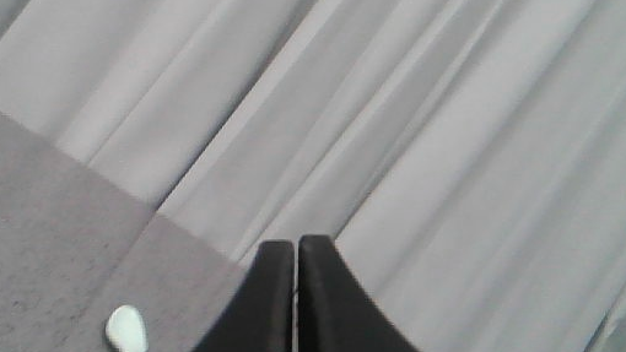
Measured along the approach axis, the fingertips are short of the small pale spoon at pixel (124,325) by 10.1 inches.
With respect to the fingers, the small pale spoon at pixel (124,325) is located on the left.
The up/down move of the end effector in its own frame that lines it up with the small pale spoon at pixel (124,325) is 8.9 inches down.
